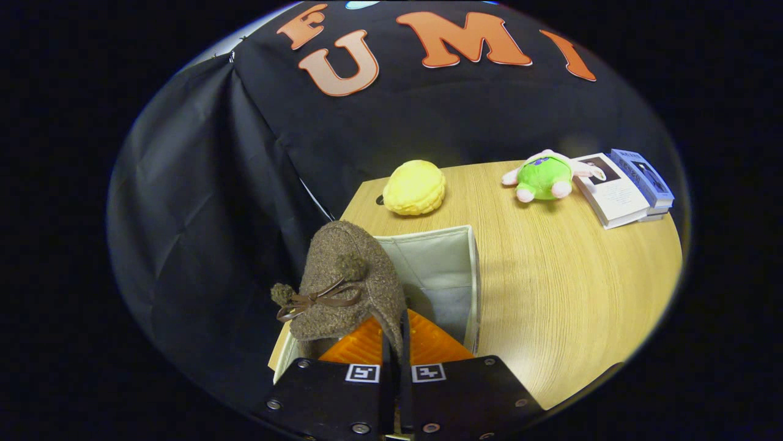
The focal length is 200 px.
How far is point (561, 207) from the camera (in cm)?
34.3
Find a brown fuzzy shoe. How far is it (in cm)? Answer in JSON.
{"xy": [352, 286], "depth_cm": 12.8}
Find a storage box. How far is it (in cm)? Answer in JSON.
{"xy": [433, 256], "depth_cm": 23.7}
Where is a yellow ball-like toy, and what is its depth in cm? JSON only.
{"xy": [414, 190], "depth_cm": 44.2}
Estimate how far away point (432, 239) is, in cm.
21.6
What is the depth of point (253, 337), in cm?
54.5
